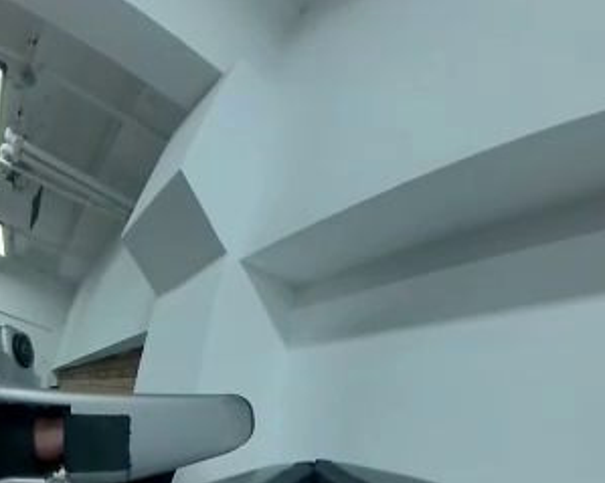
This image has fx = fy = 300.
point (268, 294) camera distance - 64 centimetres
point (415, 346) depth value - 43 centimetres
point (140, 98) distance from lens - 208 centimetres
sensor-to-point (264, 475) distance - 8 centimetres
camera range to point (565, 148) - 30 centimetres
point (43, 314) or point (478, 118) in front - point (478, 118)
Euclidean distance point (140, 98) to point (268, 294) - 215 centimetres
